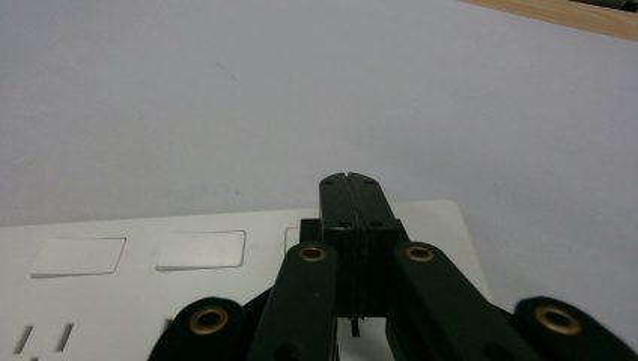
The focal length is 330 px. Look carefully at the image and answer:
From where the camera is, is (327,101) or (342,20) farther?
(342,20)

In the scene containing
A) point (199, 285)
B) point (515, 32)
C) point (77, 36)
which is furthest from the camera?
point (77, 36)

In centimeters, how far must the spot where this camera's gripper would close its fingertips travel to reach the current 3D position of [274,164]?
6.5

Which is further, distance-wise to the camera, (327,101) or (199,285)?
(327,101)

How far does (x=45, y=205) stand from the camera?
6.30 inches

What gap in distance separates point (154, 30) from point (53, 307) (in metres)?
0.241

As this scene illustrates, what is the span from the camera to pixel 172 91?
215 millimetres

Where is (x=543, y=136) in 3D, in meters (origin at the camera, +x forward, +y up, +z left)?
(0.169, 0.023, -0.117)

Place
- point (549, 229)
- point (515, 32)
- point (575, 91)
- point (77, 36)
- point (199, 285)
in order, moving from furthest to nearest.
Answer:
point (77, 36)
point (515, 32)
point (575, 91)
point (549, 229)
point (199, 285)

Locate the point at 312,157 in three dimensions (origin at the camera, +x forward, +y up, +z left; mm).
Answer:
(170, 12, 3)

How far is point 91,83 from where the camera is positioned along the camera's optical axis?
22.7 centimetres

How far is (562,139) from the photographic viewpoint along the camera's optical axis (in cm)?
16.7

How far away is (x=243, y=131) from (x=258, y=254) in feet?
0.310

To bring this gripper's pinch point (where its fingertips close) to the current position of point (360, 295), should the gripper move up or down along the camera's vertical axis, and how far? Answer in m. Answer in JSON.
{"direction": "down", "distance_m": 0.021}

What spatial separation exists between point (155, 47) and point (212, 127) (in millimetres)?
116

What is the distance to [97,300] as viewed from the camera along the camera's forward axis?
104 millimetres

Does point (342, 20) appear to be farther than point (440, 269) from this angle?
Yes

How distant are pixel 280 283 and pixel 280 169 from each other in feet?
0.350

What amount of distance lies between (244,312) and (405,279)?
0.031 metres

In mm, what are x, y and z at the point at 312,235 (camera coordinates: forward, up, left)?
(89, -15, 2)

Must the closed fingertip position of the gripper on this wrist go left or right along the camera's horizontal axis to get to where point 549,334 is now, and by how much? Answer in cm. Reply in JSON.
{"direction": "right", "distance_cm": 2.8}

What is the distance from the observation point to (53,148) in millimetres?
187

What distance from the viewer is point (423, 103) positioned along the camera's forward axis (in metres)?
0.191

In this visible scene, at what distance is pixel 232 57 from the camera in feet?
0.774

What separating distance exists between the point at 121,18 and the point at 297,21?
0.531 ft

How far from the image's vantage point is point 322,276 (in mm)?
64

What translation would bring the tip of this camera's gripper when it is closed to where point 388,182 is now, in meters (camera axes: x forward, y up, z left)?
(0.043, 0.005, -0.025)
